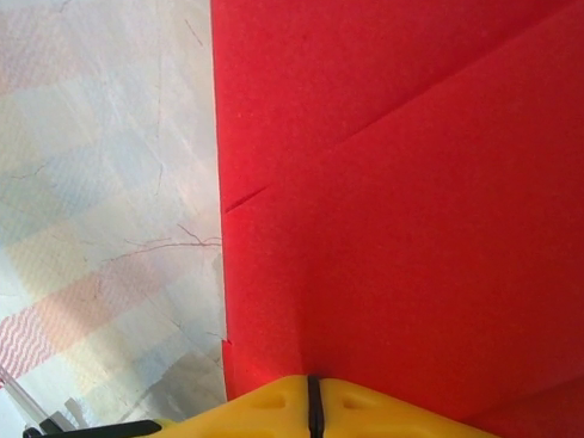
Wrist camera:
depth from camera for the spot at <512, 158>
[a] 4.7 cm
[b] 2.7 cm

a

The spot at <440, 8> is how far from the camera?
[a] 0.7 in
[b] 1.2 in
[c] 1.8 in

c

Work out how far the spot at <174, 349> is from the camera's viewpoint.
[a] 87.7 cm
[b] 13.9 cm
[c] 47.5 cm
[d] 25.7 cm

b

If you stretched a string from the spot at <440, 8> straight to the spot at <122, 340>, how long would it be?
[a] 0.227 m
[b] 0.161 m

b

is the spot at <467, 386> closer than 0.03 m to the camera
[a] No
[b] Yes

a

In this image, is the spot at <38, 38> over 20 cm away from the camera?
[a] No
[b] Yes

a

